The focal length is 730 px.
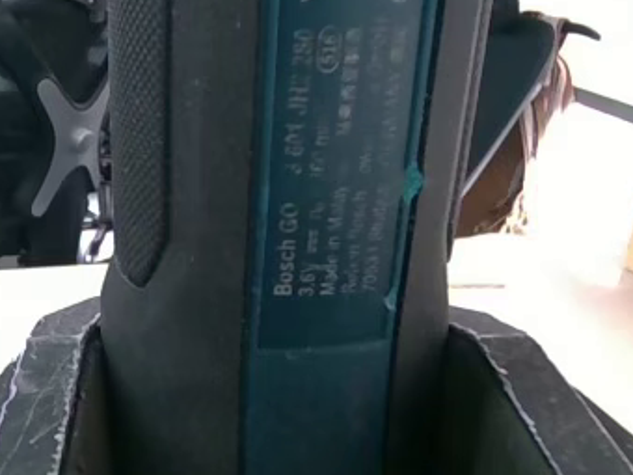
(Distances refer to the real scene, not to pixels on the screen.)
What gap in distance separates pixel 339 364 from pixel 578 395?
2.2 centimetres

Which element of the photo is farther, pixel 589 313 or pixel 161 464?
pixel 589 313

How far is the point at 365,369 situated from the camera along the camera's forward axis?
2.79 inches

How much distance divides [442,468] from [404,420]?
0.033ft

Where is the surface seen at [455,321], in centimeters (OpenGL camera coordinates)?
(1.5, -0.9, -8.2)

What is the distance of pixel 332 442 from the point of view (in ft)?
0.237

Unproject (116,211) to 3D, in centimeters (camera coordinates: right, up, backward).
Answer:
(-1.9, 0.3, -6.9)

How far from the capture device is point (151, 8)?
0.198ft

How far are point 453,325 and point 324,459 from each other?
0.066 feet

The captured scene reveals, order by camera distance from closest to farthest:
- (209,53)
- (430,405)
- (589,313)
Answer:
(209,53), (430,405), (589,313)

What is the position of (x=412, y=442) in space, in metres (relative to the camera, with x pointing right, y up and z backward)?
(0.010, -0.022, -0.080)

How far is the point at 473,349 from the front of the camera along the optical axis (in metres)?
0.076

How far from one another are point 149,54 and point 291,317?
26mm

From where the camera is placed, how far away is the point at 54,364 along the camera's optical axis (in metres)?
0.070

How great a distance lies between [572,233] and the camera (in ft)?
2.592

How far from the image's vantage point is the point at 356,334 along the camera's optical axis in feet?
0.226

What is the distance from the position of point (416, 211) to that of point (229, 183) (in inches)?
0.67

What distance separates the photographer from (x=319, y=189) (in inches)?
2.47

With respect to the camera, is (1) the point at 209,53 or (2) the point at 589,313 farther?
(2) the point at 589,313

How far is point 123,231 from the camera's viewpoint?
0.069m

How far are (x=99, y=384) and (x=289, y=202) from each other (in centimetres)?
3.1

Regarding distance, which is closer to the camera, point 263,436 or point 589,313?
point 263,436

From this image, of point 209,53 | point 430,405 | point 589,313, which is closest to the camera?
point 209,53
